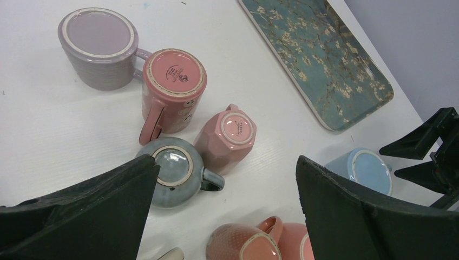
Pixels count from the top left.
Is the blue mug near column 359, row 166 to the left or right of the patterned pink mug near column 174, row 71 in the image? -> Right.
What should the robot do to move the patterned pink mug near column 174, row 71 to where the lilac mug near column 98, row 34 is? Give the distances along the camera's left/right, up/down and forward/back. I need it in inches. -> 4.4 inches to the left, 2.2 inches up, 0.5 inches forward.
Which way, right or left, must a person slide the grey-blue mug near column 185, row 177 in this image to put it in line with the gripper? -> Right.
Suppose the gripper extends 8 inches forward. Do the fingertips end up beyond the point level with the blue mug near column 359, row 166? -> Yes.
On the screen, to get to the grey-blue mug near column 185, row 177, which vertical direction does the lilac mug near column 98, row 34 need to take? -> Down.
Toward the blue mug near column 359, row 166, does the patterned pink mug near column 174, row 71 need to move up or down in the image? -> Down.
